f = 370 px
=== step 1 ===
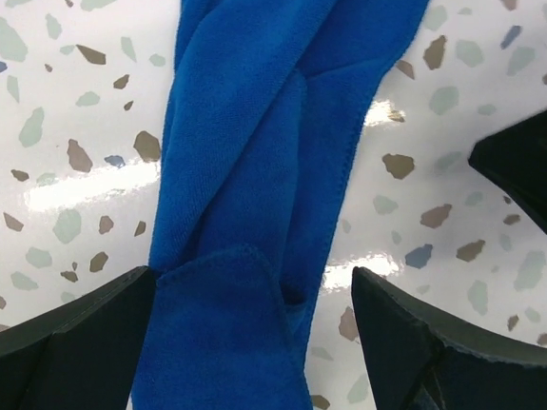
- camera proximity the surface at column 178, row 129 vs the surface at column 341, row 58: surface at column 178, row 129
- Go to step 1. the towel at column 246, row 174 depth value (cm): 18.3
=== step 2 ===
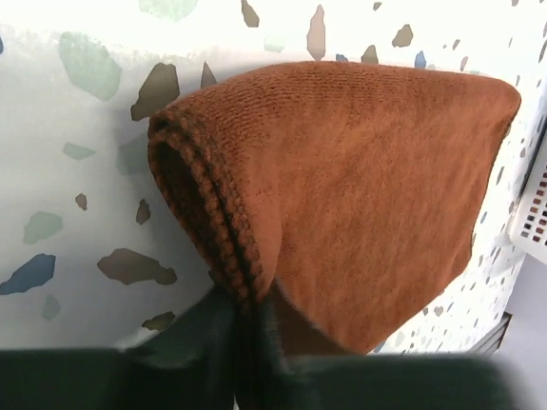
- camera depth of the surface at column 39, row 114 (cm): 9.6
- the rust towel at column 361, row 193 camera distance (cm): 19.0
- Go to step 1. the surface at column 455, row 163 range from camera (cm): 22.3
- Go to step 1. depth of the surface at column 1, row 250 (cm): 21.5
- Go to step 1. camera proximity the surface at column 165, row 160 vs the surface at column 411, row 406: surface at column 411, row 406
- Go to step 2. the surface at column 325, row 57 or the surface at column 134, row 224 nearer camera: surface at column 134, row 224
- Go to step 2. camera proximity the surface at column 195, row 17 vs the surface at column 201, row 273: surface at column 195, row 17
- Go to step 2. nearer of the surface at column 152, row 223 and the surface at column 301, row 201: surface at column 152, row 223
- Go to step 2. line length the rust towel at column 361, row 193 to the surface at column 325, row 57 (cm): 6.8
